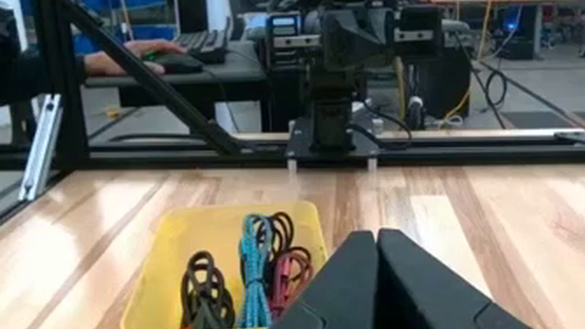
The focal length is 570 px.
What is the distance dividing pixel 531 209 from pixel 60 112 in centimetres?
60.4

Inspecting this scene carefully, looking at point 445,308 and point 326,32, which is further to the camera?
point 326,32

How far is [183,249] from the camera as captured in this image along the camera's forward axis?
17.79 inches

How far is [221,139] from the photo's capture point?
0.781m

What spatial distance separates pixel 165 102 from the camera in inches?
29.98

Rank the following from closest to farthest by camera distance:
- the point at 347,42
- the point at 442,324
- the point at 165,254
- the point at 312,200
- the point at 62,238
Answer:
the point at 442,324 < the point at 165,254 < the point at 347,42 < the point at 62,238 < the point at 312,200

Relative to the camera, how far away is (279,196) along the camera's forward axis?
67.8 cm

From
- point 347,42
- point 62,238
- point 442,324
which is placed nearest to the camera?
point 442,324

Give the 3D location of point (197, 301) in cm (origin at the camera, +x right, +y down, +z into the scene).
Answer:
(-6.7, 9.7, 40.5)

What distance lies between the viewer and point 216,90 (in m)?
1.131

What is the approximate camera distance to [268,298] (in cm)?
41.5

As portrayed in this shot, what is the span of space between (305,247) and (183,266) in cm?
10.2

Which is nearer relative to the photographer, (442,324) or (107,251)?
(442,324)

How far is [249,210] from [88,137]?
41.6 cm

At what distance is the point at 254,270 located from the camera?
0.409m

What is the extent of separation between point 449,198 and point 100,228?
15.37 inches

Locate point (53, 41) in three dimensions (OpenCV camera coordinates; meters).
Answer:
(-0.308, -0.159, 0.744)

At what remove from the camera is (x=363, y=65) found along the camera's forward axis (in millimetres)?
548

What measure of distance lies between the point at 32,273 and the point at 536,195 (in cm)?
53.8

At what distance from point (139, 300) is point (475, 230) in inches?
13.55

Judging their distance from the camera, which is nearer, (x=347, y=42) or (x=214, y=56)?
(x=347, y=42)

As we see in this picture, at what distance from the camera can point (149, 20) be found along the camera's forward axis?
498.2 cm

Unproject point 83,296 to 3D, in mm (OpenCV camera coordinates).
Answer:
(-176, 111, 486)
